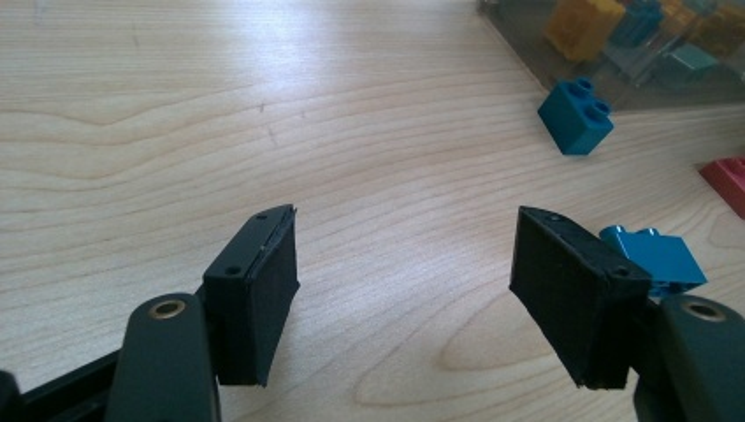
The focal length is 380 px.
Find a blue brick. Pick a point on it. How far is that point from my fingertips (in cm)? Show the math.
Where the fingertips would meet: at (407, 232), depth ≈ 11.2 cm
Blue brick: at (573, 111), depth ≈ 17.7 cm
Ahead = object depth − fingertip depth = 17.7 − 11.2 = 6.5 cm
Right of the fingertips ≈ 8.4 cm
Down from the fingertips ≈ -5.3 cm
Total distance = √(ahead² + right² + down²) = √(6.5² + 8.4² + (-5.3)²) = 11.9 cm
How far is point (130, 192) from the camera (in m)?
0.124
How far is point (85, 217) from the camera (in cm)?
11.6
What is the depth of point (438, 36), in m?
0.223
